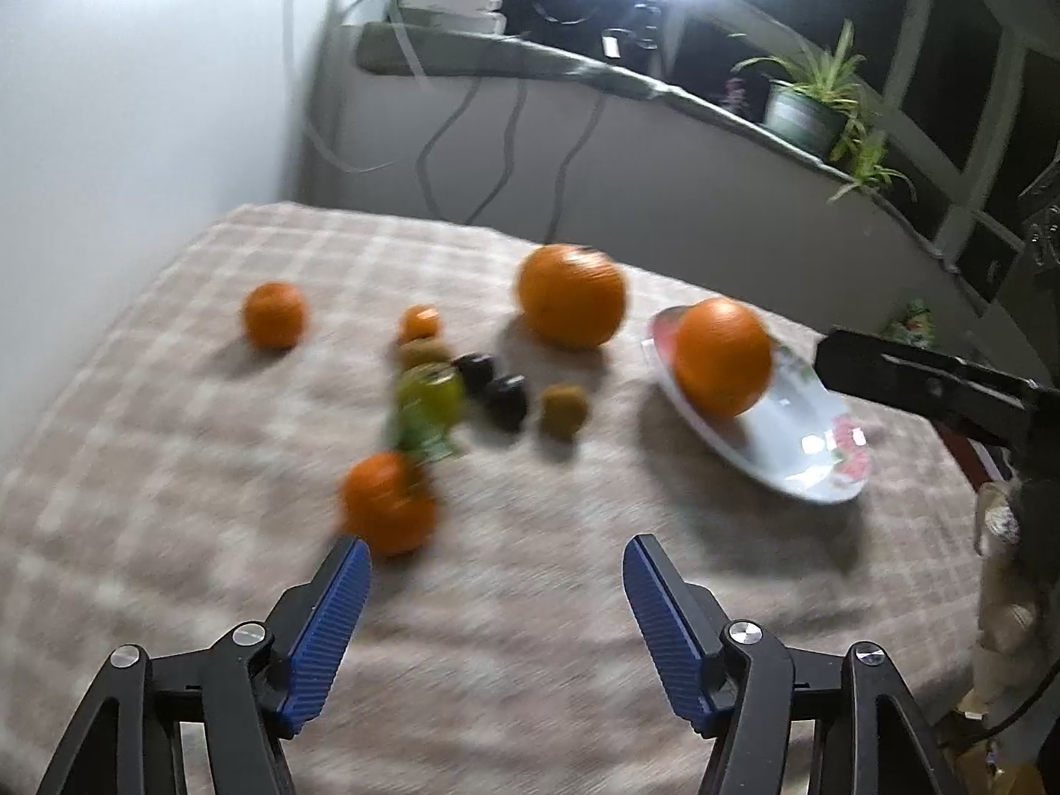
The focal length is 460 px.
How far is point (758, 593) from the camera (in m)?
0.182
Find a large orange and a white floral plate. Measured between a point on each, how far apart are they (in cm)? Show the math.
Large orange: pixel (570, 290), depth ≈ 25.6 cm
White floral plate: pixel (799, 442), depth ≈ 27.0 cm
Gap across the image ≈ 18.9 cm
Depth gap = 27.0 - 25.6 = 1.4 cm
Straight-line distance = sqrt(gap across the image^2 + depth gap^2) = sqrt(18.9^2 + 1.4^2) = 19.0 cm
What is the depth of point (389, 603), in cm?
15.4
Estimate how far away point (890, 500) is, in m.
0.258
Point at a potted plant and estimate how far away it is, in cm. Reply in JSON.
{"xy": [811, 105], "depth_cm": 50.5}
